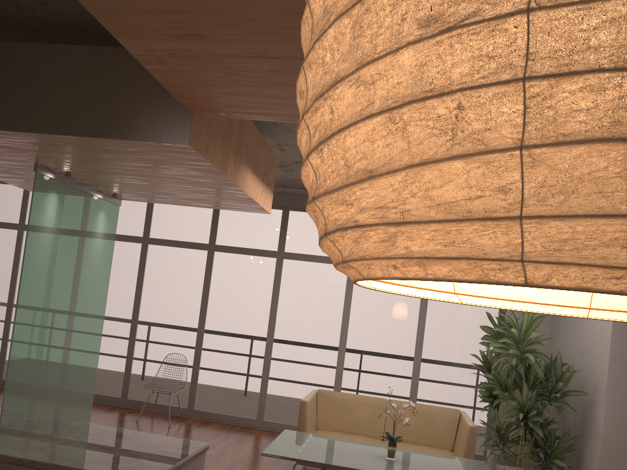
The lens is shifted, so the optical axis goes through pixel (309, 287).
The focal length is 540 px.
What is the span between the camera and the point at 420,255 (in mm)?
270

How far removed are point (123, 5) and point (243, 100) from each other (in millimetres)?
896

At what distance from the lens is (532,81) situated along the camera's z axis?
0.21 m

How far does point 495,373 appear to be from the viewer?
5745mm

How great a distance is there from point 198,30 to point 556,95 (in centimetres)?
224

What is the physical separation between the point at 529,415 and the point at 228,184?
3.69 metres

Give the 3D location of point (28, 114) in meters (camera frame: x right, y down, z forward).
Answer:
(-1.76, -1.08, 3.39)

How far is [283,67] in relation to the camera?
7.91 ft

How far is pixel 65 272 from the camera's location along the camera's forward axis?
4793mm

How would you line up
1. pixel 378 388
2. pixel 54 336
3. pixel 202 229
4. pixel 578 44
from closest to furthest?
pixel 578 44
pixel 54 336
pixel 378 388
pixel 202 229

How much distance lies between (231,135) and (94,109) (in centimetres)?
96

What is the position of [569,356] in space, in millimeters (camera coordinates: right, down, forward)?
(2941, 783, 6125)

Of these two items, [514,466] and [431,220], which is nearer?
[431,220]

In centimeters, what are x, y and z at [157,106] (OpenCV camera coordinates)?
(-91, -109, 325)

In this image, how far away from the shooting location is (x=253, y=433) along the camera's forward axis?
7.20 meters

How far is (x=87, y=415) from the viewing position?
5.41 m

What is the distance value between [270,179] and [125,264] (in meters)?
3.70

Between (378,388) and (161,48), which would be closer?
(161,48)

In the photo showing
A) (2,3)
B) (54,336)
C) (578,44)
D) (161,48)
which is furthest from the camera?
(54,336)

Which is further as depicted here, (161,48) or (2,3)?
(2,3)

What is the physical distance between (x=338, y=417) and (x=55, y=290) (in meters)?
3.23

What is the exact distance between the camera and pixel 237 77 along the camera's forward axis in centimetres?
258

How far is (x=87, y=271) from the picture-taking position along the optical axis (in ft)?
16.8
